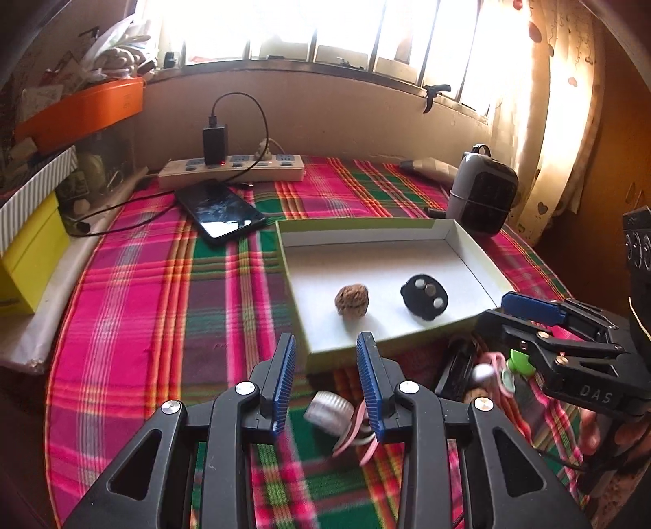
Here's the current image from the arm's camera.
relative depth the phone at (x=220, y=212) wrt the white cap at (x=330, y=411): 6.1 inches
relative depth the spot at (x=270, y=201) wrt the spot at (x=236, y=369): 6.7 inches
relative depth the spot at (x=146, y=144) wrt the spot at (x=158, y=265): 6.4 inches
relative depth the power strip at (x=232, y=169) wrt the walnut at (x=352, y=299): 6.5 inches
relative depth the spot at (x=212, y=384) wrt the spot at (x=389, y=464): 0.9 inches
camera-to-pink clip at (x=355, y=428) distance: 5.2 inches
